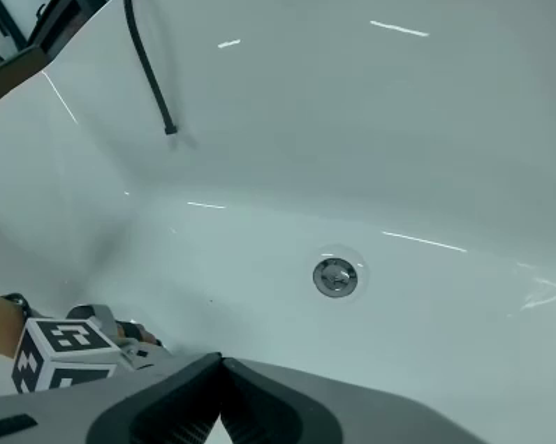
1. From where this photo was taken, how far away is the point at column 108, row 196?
42.2 cm
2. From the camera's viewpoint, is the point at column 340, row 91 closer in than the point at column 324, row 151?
Yep
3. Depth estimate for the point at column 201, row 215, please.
42.7 cm
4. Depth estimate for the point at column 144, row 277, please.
36.8 cm
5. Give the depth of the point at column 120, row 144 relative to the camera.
38.1 cm
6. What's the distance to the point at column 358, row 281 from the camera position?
31.9 cm
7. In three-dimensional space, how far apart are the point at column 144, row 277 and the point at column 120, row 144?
30.1 cm
